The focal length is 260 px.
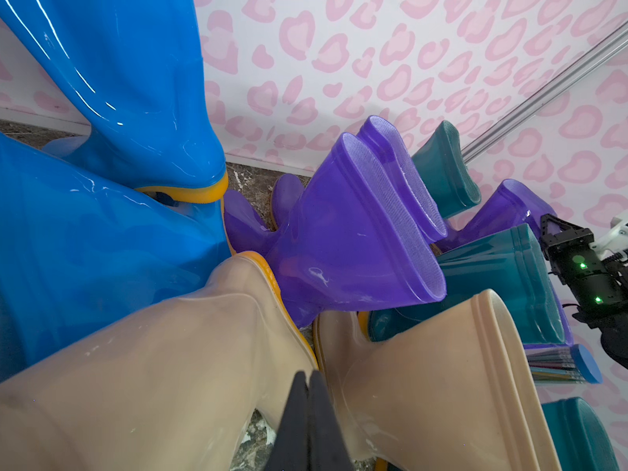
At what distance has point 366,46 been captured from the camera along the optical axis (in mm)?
450

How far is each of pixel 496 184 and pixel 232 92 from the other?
0.75 m

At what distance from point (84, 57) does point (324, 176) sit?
0.726ft

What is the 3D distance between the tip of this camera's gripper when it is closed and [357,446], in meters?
0.31

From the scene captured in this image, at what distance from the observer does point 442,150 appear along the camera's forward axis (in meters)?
0.44

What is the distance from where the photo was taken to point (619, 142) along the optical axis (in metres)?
0.59

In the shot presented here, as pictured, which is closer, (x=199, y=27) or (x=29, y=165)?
(x=29, y=165)

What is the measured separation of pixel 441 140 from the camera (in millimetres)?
447

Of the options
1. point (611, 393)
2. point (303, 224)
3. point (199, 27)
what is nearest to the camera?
point (303, 224)

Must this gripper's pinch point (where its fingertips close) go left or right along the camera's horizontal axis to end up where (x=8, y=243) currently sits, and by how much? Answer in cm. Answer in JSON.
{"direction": "left", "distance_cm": 16.0}

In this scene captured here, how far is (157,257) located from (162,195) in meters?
0.13

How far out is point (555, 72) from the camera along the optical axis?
0.64m

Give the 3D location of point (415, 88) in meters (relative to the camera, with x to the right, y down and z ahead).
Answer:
(0.213, -0.291, 0.559)

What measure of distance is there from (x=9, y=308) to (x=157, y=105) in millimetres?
195

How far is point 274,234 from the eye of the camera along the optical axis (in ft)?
1.19

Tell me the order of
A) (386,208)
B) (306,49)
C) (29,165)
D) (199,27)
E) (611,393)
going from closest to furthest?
(29,165) < (386,208) < (199,27) < (306,49) < (611,393)

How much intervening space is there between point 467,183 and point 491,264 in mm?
119

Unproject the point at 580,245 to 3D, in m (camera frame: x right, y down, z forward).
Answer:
(0.471, 0.015, 0.479)

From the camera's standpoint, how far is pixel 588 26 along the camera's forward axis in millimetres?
552

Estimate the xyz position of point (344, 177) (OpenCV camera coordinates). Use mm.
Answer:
(28, -52, 255)

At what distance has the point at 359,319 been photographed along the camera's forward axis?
0.47 meters

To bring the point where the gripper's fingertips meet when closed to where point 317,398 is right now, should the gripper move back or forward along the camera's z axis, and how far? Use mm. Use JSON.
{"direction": "back", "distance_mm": 17}

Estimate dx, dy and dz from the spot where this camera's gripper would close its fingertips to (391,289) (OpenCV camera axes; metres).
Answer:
(0.073, -0.004, 0.149)

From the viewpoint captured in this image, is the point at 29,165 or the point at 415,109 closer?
the point at 29,165

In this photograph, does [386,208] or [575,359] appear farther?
[575,359]

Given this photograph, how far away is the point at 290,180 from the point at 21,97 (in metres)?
0.41

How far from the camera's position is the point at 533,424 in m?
0.23
